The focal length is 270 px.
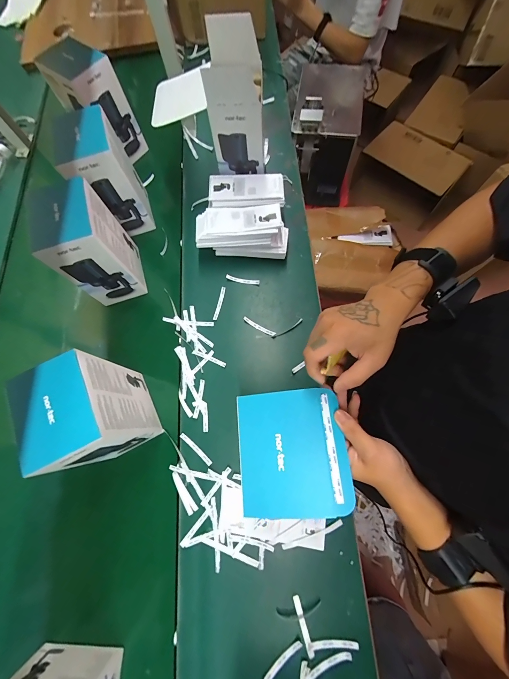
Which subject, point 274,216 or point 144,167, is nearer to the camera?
point 274,216

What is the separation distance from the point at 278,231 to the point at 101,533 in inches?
34.52

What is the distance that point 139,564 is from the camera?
683 mm

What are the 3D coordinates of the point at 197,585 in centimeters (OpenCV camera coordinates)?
(-10.8, 46.5, 50.6)

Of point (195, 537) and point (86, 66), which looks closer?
point (195, 537)

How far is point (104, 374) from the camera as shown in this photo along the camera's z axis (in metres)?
0.467

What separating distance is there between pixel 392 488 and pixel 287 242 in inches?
22.48

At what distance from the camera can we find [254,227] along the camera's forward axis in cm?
63.3

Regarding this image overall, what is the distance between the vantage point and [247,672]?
18.56 inches

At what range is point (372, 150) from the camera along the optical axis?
1436 millimetres

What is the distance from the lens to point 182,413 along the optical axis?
23.54 inches

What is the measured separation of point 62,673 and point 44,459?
38.9cm

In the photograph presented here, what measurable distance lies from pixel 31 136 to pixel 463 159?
1942 mm

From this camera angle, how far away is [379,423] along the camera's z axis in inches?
13.79

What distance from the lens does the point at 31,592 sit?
0.591 metres

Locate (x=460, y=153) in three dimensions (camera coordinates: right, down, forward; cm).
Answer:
(109.2, -98.5, 140.7)

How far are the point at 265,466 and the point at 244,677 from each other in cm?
45.4

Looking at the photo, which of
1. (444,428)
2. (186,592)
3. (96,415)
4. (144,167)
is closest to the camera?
(444,428)

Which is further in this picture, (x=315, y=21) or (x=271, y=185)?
(x=315, y=21)

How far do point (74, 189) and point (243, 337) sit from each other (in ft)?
1.503

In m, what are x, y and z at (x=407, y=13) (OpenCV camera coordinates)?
(0.788, -1.686, 1.367)

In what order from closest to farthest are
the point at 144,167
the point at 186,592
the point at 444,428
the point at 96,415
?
the point at 444,428 → the point at 96,415 → the point at 186,592 → the point at 144,167

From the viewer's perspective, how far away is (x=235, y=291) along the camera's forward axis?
2.251ft
